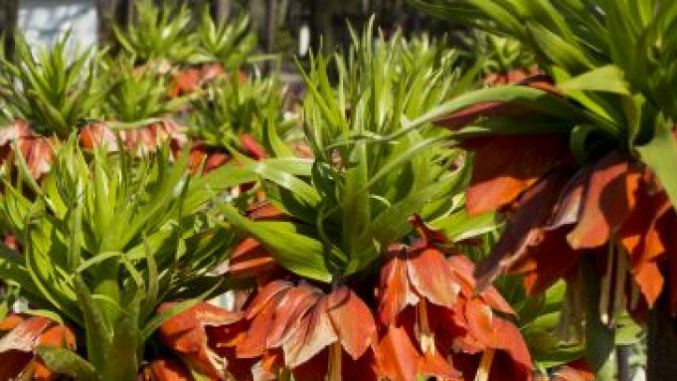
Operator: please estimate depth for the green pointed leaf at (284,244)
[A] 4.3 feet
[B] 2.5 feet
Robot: [A]
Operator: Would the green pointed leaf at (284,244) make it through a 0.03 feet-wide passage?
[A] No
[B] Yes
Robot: [A]
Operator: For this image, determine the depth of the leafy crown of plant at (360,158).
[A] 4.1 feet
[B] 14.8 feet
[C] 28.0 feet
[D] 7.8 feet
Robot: [A]
